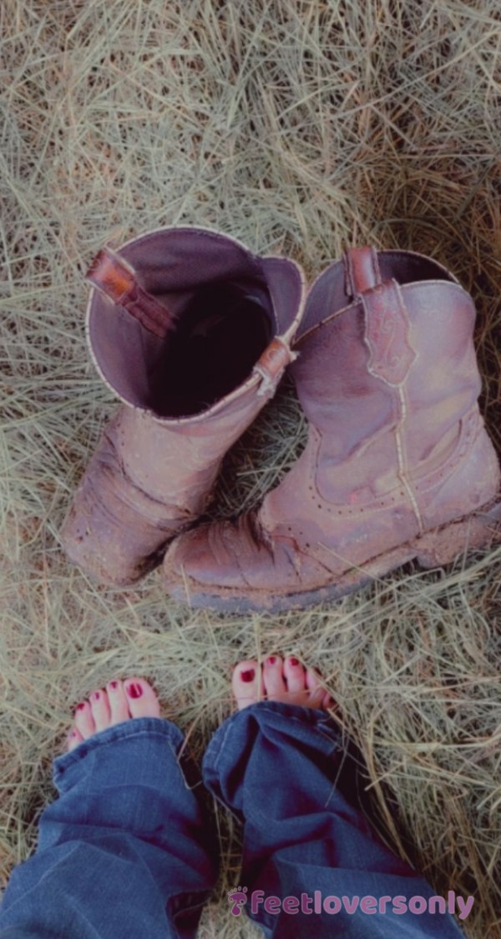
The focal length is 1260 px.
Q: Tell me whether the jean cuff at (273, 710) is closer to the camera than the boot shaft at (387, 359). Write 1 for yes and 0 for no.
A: 0
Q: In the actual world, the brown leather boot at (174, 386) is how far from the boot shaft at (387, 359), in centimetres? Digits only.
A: 22.8
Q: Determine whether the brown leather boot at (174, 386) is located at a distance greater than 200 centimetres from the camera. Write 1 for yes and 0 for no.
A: 0
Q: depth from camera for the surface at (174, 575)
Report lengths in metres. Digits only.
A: 1.150
